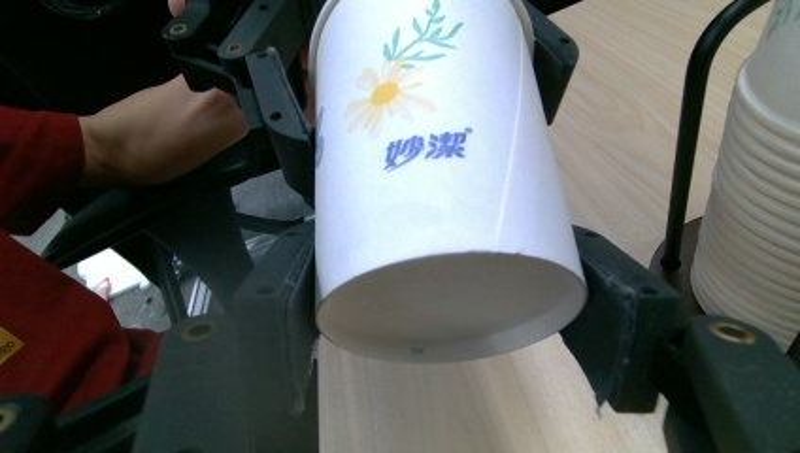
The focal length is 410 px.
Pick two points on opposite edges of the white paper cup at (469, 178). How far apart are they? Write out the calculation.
Real span ~ 4.2 cm
Opposite edges: (317, 183), (556, 176)
Apparent span = sqrt((556 - 317)**2 + (183 - 176)**2) = 239 px
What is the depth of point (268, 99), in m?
0.104
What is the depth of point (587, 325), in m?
0.079
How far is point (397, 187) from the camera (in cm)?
6.2
